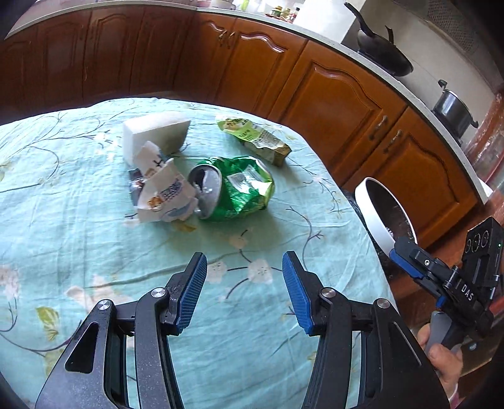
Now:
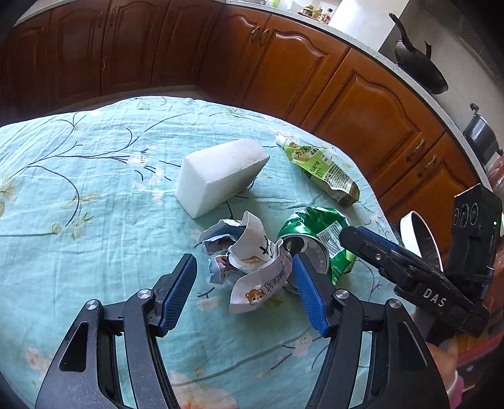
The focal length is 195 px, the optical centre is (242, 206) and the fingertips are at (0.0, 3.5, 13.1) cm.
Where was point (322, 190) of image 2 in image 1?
[255, 154]
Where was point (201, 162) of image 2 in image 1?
[132, 123]
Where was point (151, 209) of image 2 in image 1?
[105, 164]
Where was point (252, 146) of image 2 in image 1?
[175, 115]
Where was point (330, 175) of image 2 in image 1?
[261, 139]
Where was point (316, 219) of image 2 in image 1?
[231, 164]
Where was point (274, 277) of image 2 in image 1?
[168, 187]
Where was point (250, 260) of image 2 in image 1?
[149, 173]
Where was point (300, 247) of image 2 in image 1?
[202, 177]
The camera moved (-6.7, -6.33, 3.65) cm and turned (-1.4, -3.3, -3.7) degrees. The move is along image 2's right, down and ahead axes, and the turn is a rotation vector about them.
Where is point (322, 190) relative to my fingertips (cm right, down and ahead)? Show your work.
Match in image 1: (255, 154)
Lens distortion: too large to triangulate
Depth by eye: about 24.8 cm
Right of the camera: about 10.8 cm
Down from the camera: about -2.3 cm
From the fingertips = (right, down, depth) - fingertips = (10.8, -2.3, 24.8) - (0.0, 3.5, 13.1) = (10.8, -5.8, 11.7) cm
Would closing now pinch that exact spot? no
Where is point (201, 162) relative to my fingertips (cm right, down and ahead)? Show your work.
Match in image 1: (132, 123)
Lens distortion: too large to triangulate
Depth by eye: about 12.6 cm
Right of the camera: about -2.7 cm
Down from the camera: about -3.0 cm
From the fingertips = (right, down, depth) - fingertips = (-2.7, -3.0, 12.6) - (0.0, 3.5, 13.1) = (-2.7, -6.5, -0.5) cm
Would closing now pinch that exact spot? no
